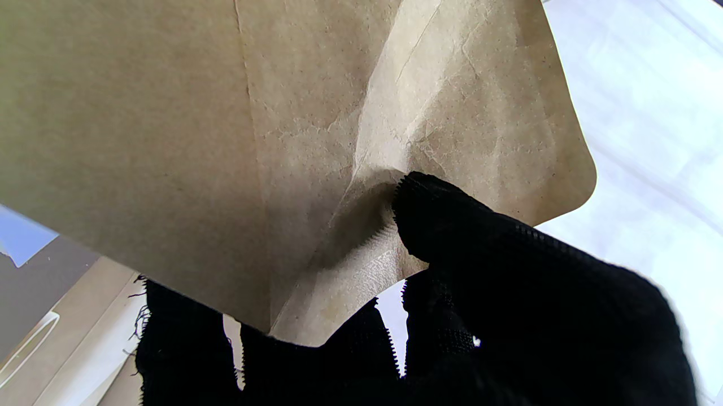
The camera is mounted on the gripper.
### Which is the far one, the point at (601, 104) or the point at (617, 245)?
the point at (601, 104)

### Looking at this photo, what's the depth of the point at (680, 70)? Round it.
71 centimetres

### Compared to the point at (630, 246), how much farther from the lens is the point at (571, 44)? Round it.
10 centimetres

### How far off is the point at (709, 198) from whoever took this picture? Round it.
62 centimetres

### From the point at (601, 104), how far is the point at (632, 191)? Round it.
19 centimetres

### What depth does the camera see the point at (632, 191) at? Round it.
60 centimetres

